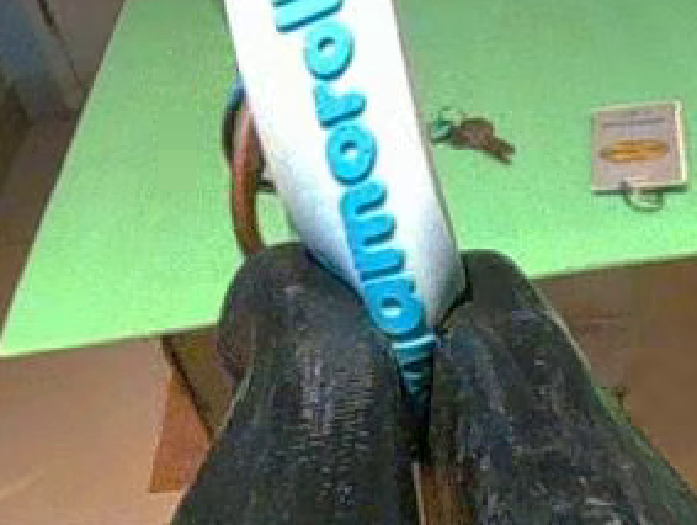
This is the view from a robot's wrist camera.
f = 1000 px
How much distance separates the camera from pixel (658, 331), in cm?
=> 55.9cm.
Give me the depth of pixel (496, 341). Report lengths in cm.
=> 7.8cm, roughly.
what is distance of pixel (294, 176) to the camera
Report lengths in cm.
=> 8.7cm or so.
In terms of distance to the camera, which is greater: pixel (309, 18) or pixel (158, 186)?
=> It's pixel (158, 186).
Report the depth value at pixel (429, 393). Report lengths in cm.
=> Close to 8.4cm.
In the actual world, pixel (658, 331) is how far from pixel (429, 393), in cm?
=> I get 50.3cm.
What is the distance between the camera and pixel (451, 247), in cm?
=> Around 8.8cm.
